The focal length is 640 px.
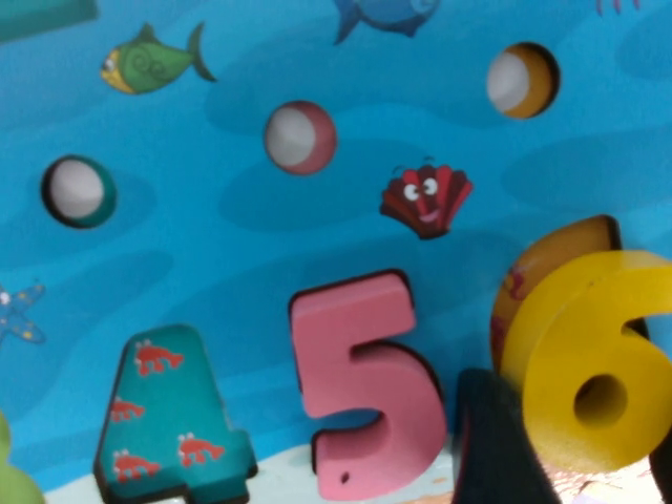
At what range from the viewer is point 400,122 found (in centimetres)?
11.1

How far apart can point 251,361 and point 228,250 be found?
0.070 ft

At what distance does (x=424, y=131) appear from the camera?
11.1cm

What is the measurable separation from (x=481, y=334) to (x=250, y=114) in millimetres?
58

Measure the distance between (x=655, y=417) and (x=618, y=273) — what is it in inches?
1.13

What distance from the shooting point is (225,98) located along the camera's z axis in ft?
0.35

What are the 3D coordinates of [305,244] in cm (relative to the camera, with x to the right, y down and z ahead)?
(-0.6, -0.3, 11.4)

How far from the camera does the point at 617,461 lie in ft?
0.38

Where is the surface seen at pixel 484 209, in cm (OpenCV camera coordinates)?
(2.6, -0.9, 11.5)

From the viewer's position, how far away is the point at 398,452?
0.382ft

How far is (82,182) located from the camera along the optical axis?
0.11 m

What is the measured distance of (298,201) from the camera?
11.2 cm

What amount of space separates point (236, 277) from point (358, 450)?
3.9 cm

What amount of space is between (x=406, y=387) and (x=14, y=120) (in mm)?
81

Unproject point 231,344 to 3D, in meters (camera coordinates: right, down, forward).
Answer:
(-0.020, 0.016, 0.117)

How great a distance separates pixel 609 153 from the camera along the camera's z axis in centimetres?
11.4

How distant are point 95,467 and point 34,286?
0.120ft

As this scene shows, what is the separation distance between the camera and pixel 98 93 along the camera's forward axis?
4.24 inches
